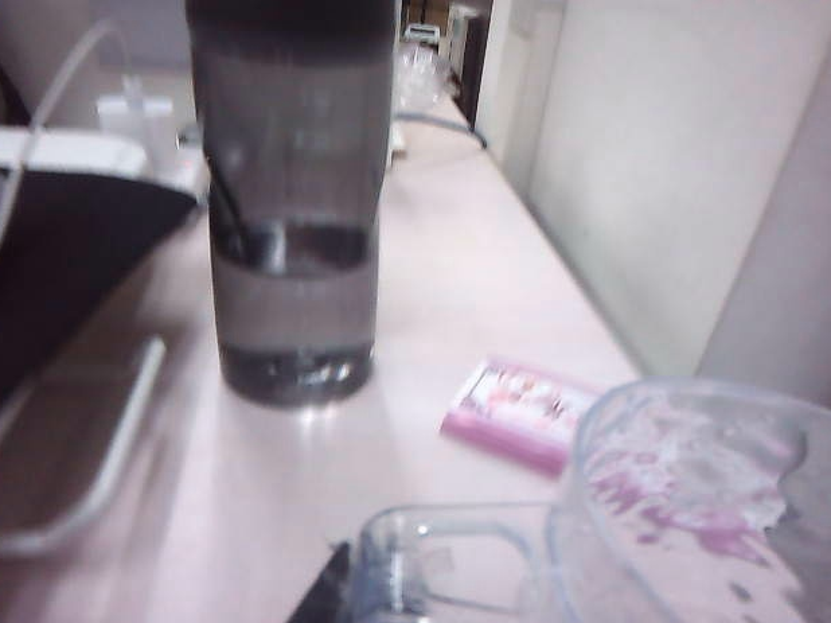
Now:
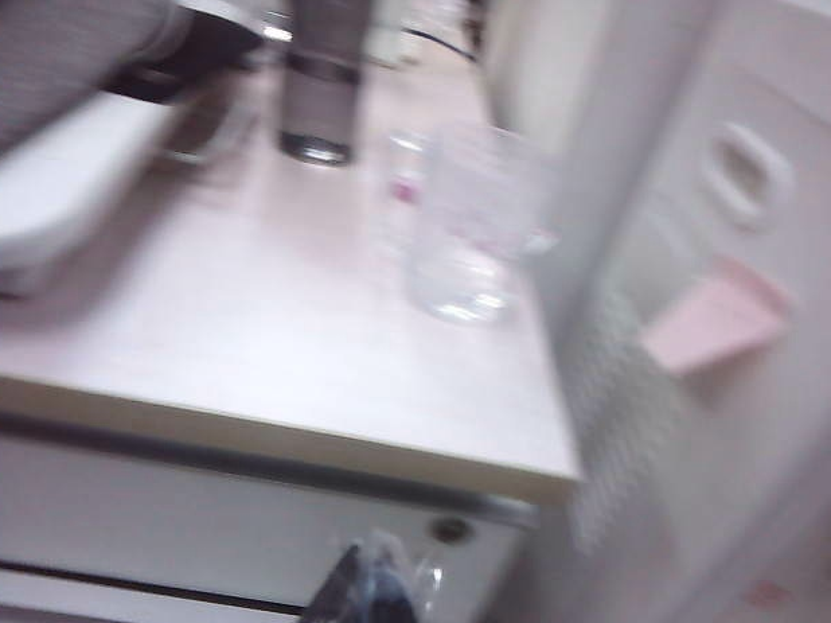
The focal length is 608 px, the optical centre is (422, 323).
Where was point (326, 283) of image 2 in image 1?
out of view
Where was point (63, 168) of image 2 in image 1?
out of view
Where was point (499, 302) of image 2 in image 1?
out of view
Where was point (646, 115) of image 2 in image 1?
out of view
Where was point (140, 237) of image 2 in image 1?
out of view
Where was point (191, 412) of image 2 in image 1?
out of view
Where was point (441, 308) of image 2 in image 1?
out of view
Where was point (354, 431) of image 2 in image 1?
out of view
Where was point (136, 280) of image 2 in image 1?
out of view
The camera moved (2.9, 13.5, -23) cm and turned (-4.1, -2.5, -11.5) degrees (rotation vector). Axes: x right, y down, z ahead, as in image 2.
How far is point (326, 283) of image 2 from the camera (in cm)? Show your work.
Same point in image 1: out of view, so can't triangulate
Estimated depth ≈ 37.8 cm
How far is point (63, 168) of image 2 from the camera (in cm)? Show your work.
Same point in image 1: out of view, so can't triangulate
Estimated depth ≈ 30.8 cm
